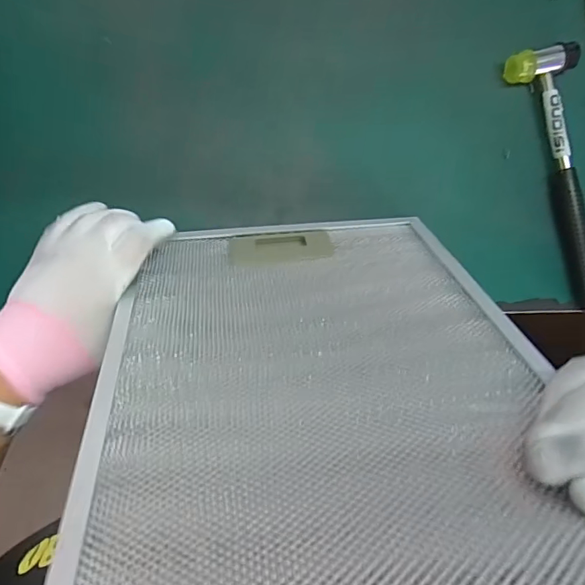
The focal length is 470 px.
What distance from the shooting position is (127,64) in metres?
0.422

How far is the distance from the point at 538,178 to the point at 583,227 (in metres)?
0.061

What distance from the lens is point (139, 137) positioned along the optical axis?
1.409ft

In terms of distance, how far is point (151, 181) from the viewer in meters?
0.435

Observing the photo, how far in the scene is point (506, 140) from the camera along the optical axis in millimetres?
466

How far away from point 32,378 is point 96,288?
0.073 meters

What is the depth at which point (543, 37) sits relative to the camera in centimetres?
46.6

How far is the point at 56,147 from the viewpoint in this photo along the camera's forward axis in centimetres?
41.1

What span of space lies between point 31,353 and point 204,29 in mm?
320

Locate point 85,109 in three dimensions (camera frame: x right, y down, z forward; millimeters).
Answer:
(-180, -157, 415)

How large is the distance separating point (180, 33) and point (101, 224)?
0.200 meters

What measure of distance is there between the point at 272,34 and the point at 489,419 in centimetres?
39.2

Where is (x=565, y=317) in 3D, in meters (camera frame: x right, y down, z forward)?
(0.652, 0.064, 1.145)

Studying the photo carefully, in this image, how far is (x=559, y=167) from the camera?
1.471ft

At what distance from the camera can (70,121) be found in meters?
0.412

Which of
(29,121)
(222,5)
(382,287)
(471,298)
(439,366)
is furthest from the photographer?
(222,5)

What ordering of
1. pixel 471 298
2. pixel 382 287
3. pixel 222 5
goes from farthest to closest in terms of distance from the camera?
pixel 222 5
pixel 382 287
pixel 471 298

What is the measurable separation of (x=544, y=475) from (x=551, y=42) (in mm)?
431

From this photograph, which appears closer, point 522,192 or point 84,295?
point 84,295

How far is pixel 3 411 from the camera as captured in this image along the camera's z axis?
300 mm

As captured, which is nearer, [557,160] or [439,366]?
[439,366]

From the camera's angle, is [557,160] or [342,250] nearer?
[342,250]

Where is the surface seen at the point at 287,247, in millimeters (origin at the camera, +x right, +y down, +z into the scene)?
(-5, -37, 409)
